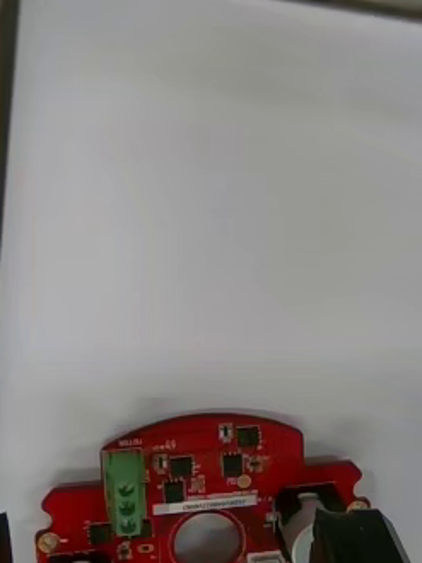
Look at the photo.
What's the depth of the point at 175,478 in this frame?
7.1 inches
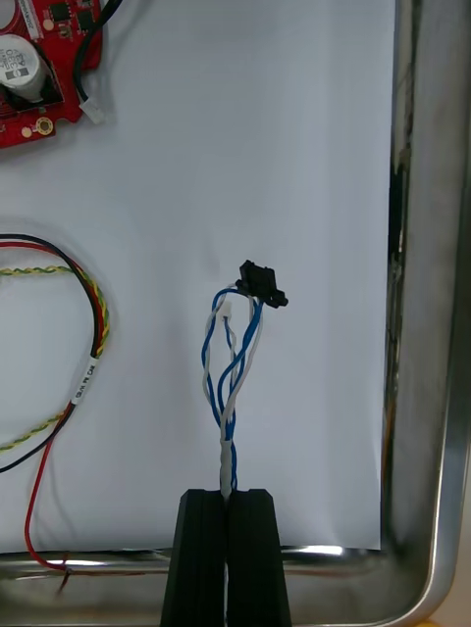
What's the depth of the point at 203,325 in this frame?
6.5 inches
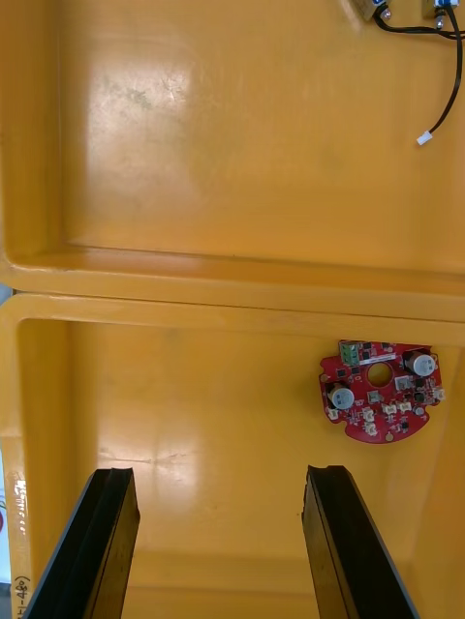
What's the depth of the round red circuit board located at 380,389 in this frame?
11.3 inches
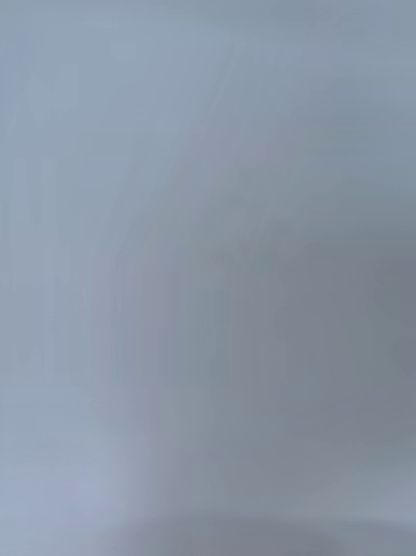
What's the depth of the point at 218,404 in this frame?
4.3 inches
